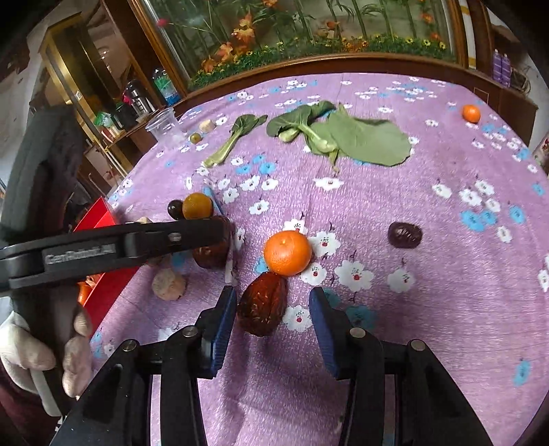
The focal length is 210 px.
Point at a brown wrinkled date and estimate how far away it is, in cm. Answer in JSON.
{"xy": [261, 307], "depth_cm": 12.7}
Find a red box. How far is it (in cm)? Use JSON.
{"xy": [111, 284], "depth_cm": 19.0}
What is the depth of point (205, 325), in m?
0.080
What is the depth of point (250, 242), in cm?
18.2
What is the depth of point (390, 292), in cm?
12.2
